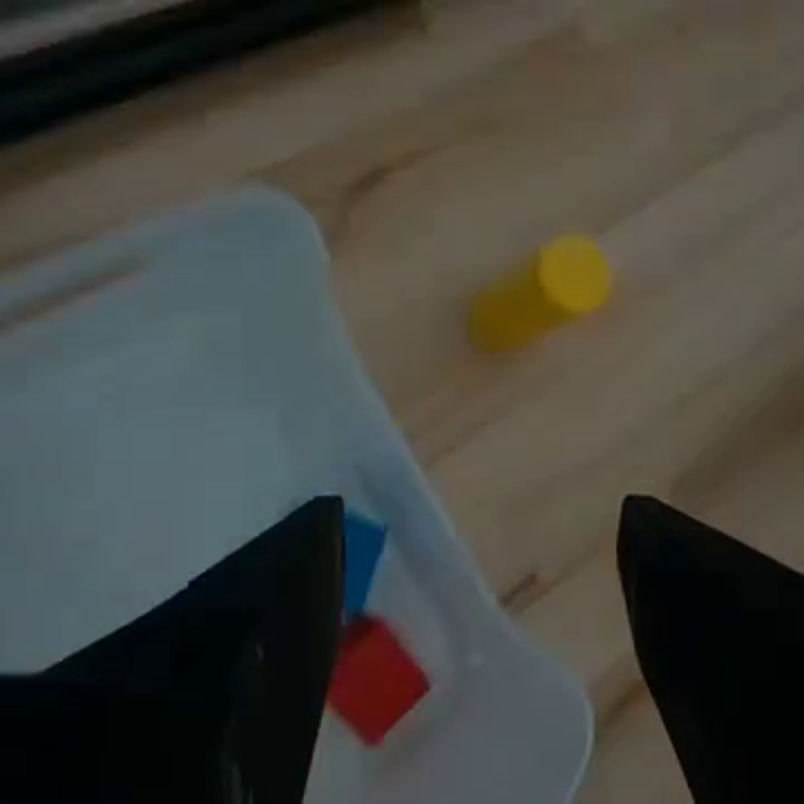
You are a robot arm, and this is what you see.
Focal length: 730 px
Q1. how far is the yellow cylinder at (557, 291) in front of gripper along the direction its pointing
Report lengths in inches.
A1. 6.3 in from the fingertips.

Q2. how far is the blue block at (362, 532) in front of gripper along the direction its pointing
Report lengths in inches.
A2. 4.5 in from the fingertips.

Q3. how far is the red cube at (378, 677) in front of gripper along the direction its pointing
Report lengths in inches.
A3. 3.8 in from the fingertips.

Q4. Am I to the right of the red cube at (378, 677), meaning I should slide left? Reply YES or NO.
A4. YES.

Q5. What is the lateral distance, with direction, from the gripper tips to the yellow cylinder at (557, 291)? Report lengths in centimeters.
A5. About 3.6 cm right, I think.

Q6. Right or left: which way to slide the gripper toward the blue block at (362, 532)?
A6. The blue block at (362, 532)? left.

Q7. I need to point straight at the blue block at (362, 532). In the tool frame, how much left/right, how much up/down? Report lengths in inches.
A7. You'd move 1.2 in left and 2.6 in down.

